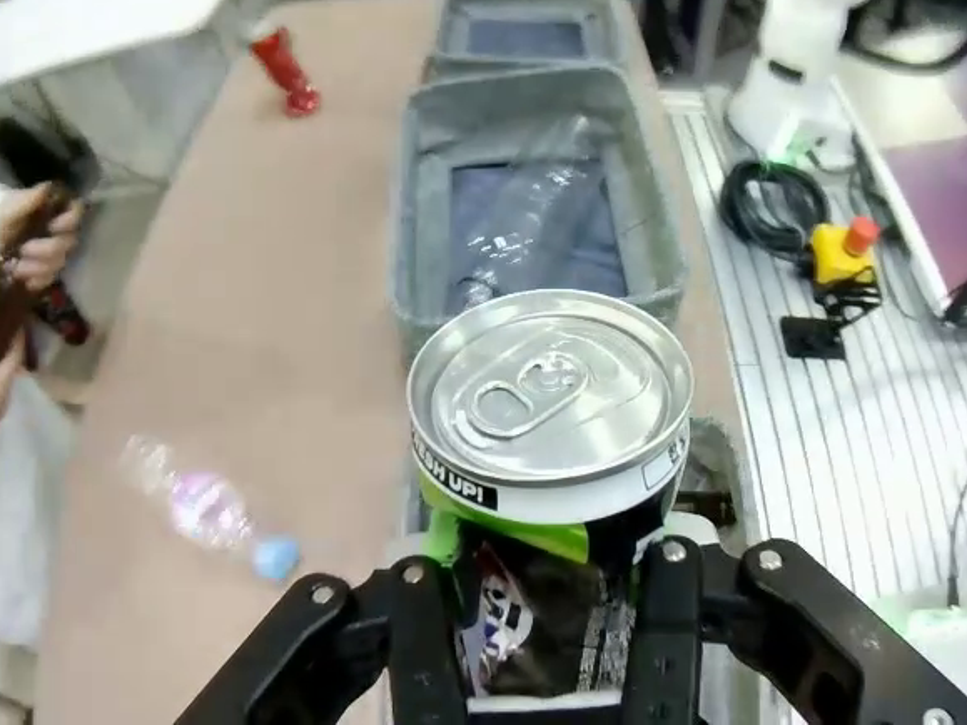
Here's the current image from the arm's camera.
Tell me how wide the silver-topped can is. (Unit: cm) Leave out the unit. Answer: 5.3
